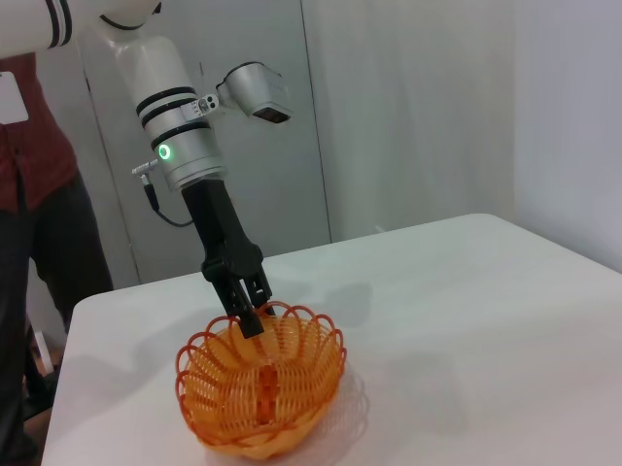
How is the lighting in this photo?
Bright and fairly even

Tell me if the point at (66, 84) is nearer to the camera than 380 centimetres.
Yes

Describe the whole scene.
A white robot arm with a black gripper reaches down to an orange woven basket with a looped red rim, which has a small orange-red item inside. The basket sits on a white table with pale walls or panels behind it. At the left edge, part of a person in a dark red top and dark trousers is visible.

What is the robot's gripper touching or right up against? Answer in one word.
Basket

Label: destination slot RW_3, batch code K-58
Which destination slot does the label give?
The label gives destination slot RW_3.

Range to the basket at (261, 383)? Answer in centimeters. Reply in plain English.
Approximately 51.4 centimetres.

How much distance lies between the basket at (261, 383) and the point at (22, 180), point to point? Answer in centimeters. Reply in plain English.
They're about 87.9 centimetres apart.

